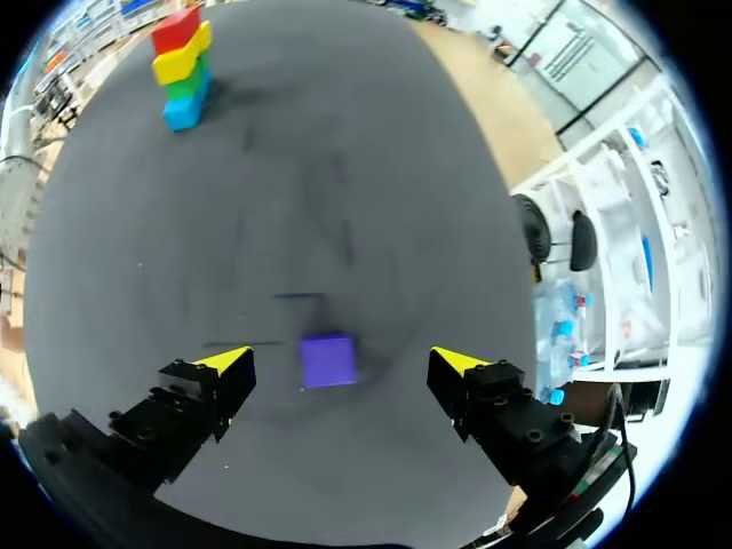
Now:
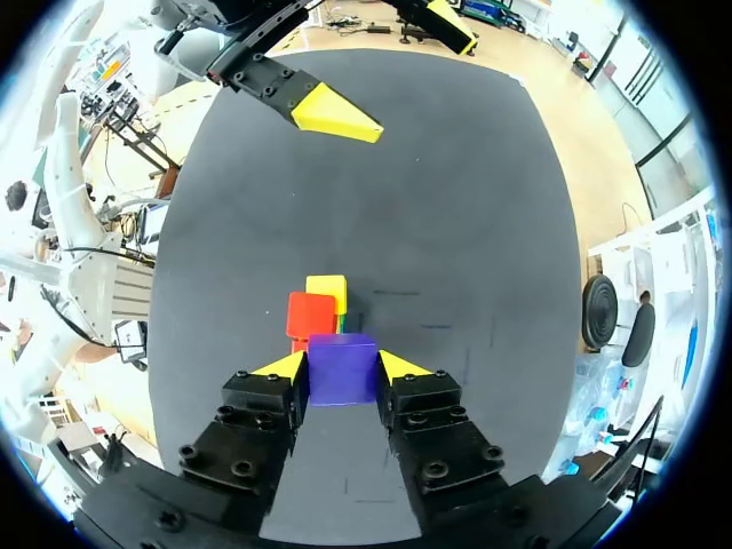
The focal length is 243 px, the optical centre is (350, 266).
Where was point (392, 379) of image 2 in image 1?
on the gripper
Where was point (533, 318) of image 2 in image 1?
[408, 95]
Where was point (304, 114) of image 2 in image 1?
moved
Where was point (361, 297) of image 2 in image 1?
[227, 79]
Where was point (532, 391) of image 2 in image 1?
[440, 156]
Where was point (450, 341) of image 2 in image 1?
[309, 94]
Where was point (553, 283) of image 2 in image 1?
[425, 82]
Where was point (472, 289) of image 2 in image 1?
[331, 70]
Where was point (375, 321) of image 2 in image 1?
[235, 88]
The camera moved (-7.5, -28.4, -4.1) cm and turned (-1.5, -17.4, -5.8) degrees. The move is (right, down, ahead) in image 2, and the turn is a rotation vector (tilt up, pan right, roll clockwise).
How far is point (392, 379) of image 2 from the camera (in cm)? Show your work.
Match in image 1: it moves with the camera, so can't triangulate
Estimated depth ≈ 7.6 cm
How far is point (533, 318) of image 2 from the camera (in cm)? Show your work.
Match in image 1: (408, 95)
Lens distortion: too large to triangulate
Estimated depth ≈ 24.6 cm
